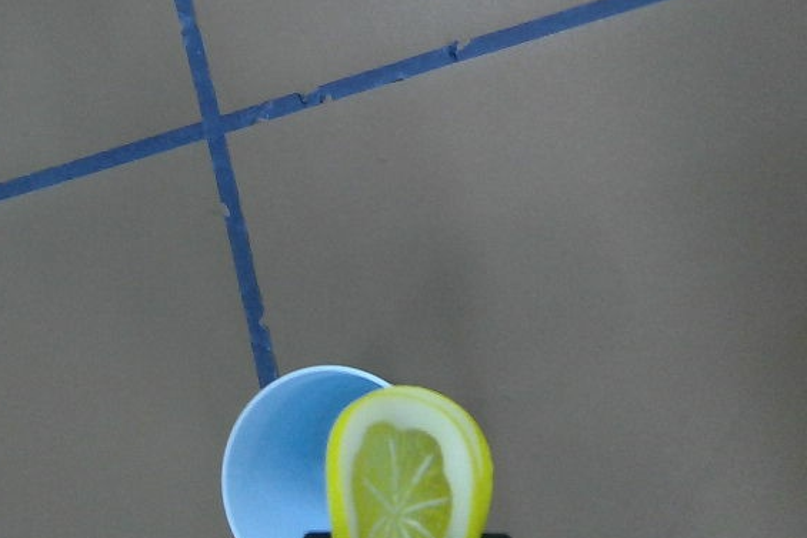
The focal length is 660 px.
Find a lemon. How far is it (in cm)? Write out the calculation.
Position in the image: (409, 465)
Endpoints: (326, 473), (492, 473)
Apparent size = 492 - 326 = 166 px
Real size: about 3.8 cm
Depth = focal length * real size / apparent size = 660 * 3.8 / 166 = 15.1 cm
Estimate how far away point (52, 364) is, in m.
0.338
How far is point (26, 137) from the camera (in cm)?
35.7
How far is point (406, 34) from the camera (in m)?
0.333
